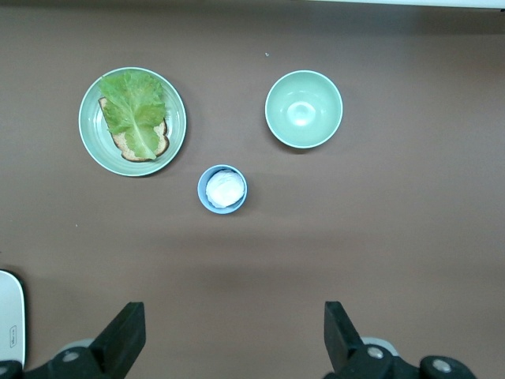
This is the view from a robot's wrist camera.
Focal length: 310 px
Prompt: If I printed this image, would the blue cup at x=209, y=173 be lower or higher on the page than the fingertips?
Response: Higher

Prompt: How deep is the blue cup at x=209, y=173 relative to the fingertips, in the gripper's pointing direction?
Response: 375 mm

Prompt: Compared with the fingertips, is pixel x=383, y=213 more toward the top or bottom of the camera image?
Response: Top

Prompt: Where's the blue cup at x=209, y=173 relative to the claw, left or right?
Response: Left

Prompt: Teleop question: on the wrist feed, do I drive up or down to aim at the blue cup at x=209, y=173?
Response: Up

